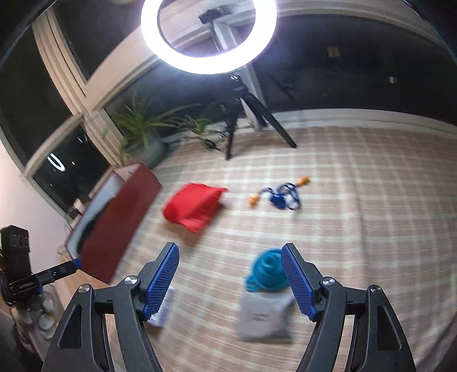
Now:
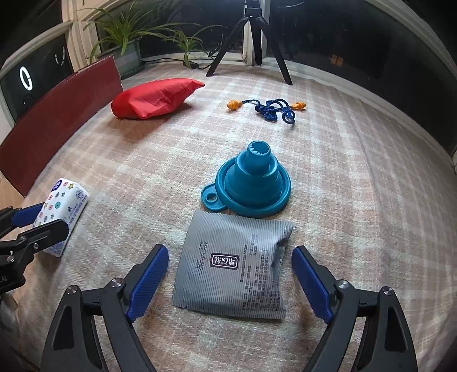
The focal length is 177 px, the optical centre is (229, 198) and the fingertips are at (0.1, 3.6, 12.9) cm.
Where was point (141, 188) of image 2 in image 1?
[208, 281]
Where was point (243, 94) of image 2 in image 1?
[259, 180]
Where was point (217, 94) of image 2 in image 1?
[240, 186]
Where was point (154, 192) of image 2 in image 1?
[217, 283]
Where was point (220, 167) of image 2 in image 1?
[252, 262]
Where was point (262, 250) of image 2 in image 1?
[279, 310]
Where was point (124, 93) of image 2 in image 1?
[171, 208]
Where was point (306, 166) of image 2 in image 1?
[308, 246]
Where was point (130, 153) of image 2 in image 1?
[192, 255]
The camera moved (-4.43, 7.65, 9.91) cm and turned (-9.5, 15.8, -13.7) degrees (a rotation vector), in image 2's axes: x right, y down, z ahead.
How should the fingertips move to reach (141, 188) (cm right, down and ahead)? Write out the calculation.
Match in image 1: (208, 281)
Lens distortion: too large to triangulate
Depth by eye ≈ 14.7 cm
Right of the camera ≈ -8.0 cm
Down from the camera ≈ -0.9 cm
Offset = (right, down, depth) − fingertips = (-8.0, -0.9, 14.7) − (0.1, 3.6, 12.9) = (-8.1, -4.5, 1.8) cm
Between the fingers? no
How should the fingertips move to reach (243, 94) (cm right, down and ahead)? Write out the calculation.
Match in image 1: (259, 180)
Lens distortion: too large to triangulate
Depth by eye ≈ 24.8 cm
Right of the camera ≈ 2.3 cm
Down from the camera ≈ -16.7 cm
Offset = (right, down, depth) − fingertips = (2.3, -16.7, 24.8) − (0.1, 3.6, 12.9) = (2.2, -20.3, 11.9) cm
Between the fingers? no
